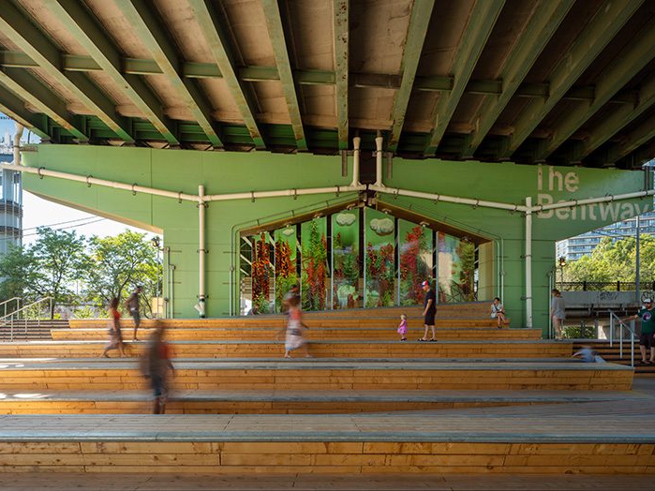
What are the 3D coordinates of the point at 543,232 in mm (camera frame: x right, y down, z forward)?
(7411, -434, 15968)

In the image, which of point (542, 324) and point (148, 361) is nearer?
point (148, 361)

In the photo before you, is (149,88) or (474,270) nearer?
(149,88)

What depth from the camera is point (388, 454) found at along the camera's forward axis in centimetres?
455

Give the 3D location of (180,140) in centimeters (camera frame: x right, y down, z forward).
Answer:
(-476, -341, 1485)

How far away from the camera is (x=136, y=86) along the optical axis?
36.2 ft

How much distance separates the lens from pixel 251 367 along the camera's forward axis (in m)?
8.23

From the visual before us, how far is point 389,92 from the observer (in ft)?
39.9

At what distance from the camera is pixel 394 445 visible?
455 centimetres

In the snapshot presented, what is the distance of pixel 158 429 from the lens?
4671mm

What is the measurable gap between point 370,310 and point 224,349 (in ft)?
21.0

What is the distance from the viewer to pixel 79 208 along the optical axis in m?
15.1

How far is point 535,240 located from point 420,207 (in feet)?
13.5

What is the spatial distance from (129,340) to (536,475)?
977cm

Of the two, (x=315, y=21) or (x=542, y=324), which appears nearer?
(x=315, y=21)

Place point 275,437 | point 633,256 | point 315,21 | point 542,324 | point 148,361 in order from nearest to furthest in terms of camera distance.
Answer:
point 275,437, point 148,361, point 315,21, point 542,324, point 633,256

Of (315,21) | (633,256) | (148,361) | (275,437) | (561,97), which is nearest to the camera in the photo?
(275,437)

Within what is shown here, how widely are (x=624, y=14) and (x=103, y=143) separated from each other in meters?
14.3

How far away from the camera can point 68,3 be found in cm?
789

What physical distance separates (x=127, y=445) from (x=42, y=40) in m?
8.74

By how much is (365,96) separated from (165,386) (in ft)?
30.2

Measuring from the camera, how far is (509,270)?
15.8m

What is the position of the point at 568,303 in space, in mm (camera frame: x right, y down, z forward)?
(10985, 2629, 21296)
